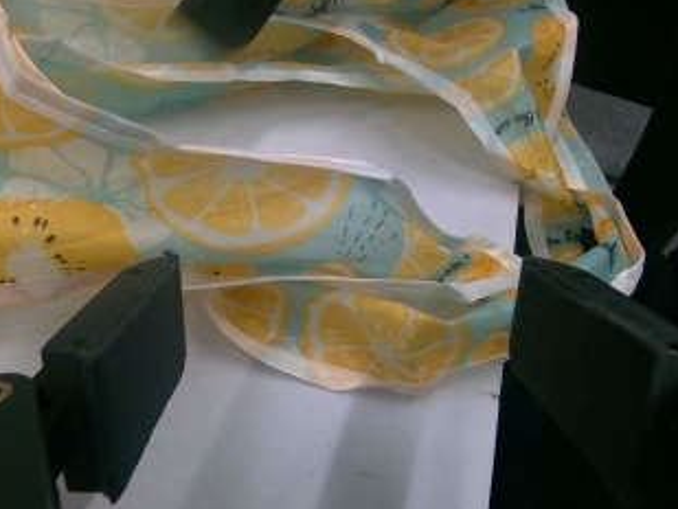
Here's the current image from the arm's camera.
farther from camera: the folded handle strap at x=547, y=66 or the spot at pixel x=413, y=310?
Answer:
the folded handle strap at x=547, y=66
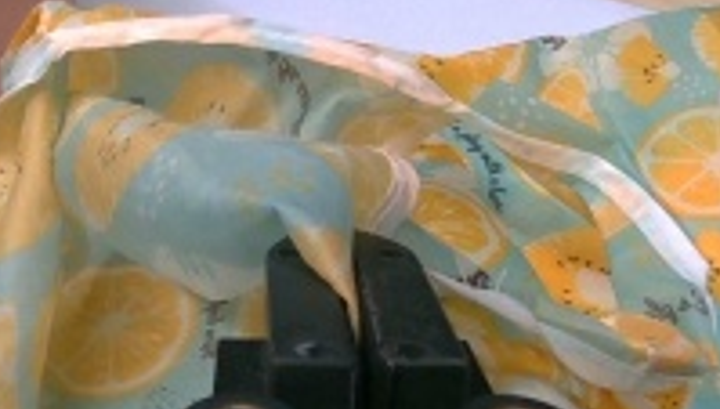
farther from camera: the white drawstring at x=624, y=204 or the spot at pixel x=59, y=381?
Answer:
the white drawstring at x=624, y=204
